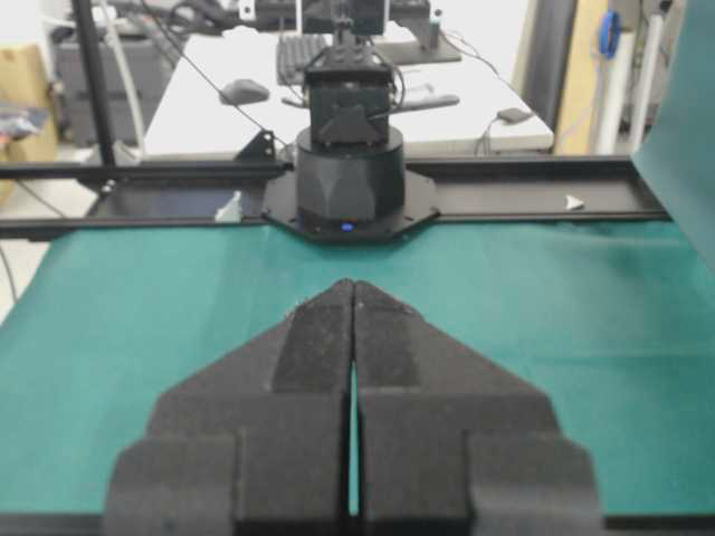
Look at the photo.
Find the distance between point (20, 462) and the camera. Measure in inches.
20.0
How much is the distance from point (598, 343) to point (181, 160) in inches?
22.9
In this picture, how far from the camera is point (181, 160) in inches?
37.3
